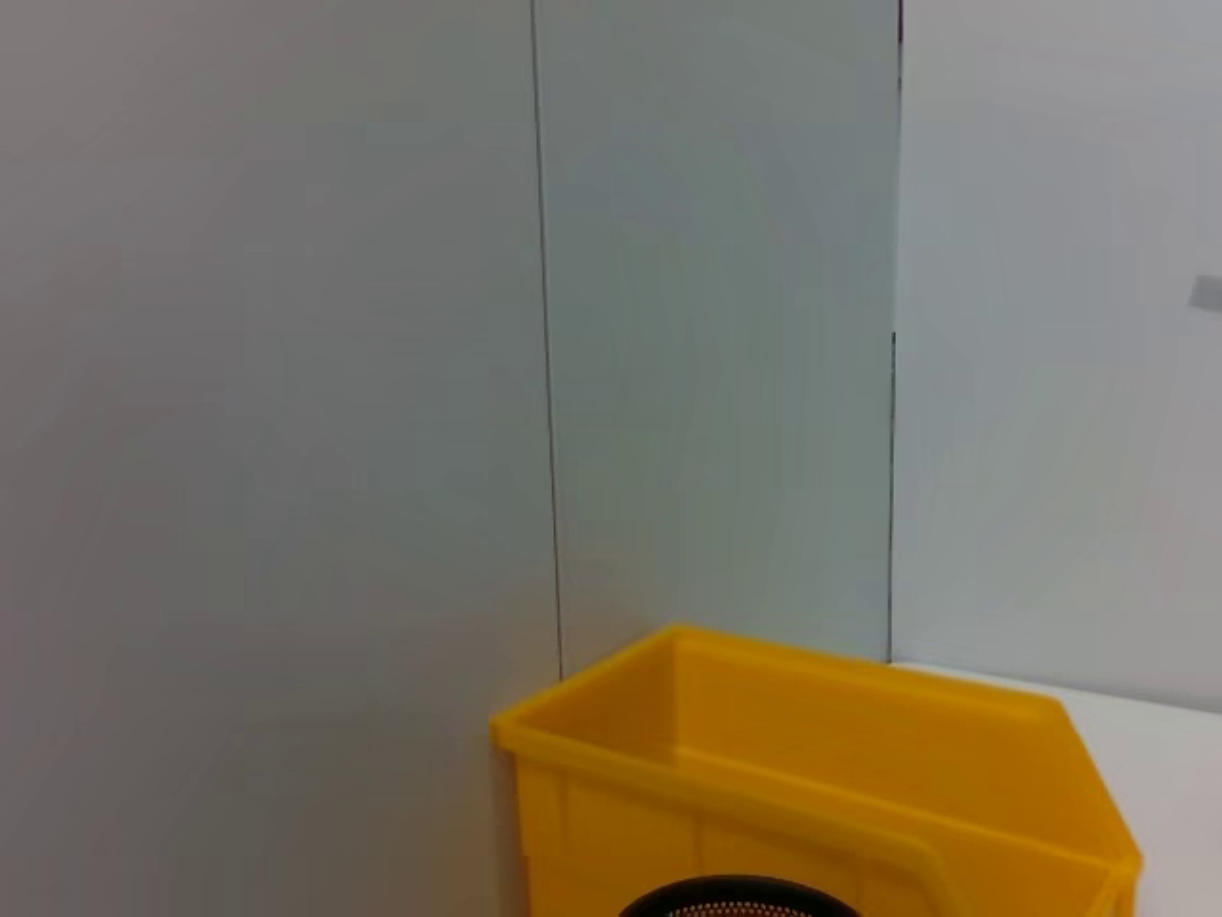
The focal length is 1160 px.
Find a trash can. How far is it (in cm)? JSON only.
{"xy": [821, 767], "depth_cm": 52.6}
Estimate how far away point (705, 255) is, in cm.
57.3
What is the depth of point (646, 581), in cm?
55.5
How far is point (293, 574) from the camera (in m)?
0.370
